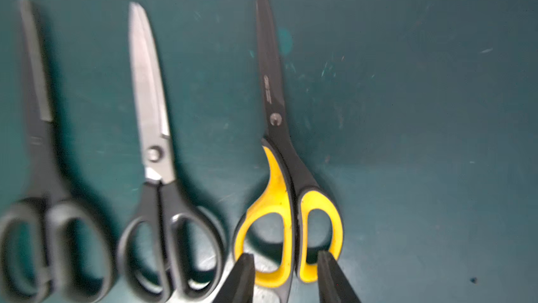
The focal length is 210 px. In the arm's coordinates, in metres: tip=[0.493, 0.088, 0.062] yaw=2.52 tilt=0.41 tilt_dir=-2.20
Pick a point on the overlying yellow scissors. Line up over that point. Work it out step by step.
Overlying yellow scissors: pixel (292, 195)
Spot straight below the gripper: (276, 226)
Error right in the image ~ 0.010 m
Error up in the image ~ 0.023 m
Image right, in the arm's axes = (cos(yaw), sin(yaw)) = (cos(2.52), sin(2.52)) = (-0.813, 0.582)
Image up, in the arm's axes = (-sin(yaw), cos(yaw)) = (-0.582, -0.813)
Move = error right * image right + error up * image up = 0.010 * (-0.813, 0.582) + 0.023 * (-0.582, -0.813) = (-0.022, -0.013) m
Target = tip + move = (0.493, 0.088) + (-0.022, -0.013) = (0.471, 0.075) m
Distance to move = sqrt((-0.022)**2 + (-0.013)**2) = 0.026 m
Lined up already (within 0.02 m)? 0.026 >= 0.02, so no
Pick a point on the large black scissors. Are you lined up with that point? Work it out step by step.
Large black scissors: pixel (49, 210)
Spot straight below the gripper: (276, 226)
Error right in the image ~ -0.141 m
Error up in the image ~ 0.013 m
Image right, in the arm's axes = (cos(yaw), sin(yaw)) = (cos(2.52), sin(2.52)) = (-0.813, 0.582)
Image up, in the arm's axes = (-sin(yaw), cos(yaw)) = (-0.582, -0.813)
Move = error right * image right + error up * image up = -0.141 * (-0.813, 0.582) + 0.013 * (-0.582, -0.813) = (0.107, -0.093) m
Target = tip + move = (0.493, 0.088) + (0.107, -0.093) = (0.600, -0.005) m
Distance to move = sqrt(0.107**2 + (-0.093)**2) = 0.142 m
Lined up (within 0.02 m)? 0.142 >= 0.02, so no
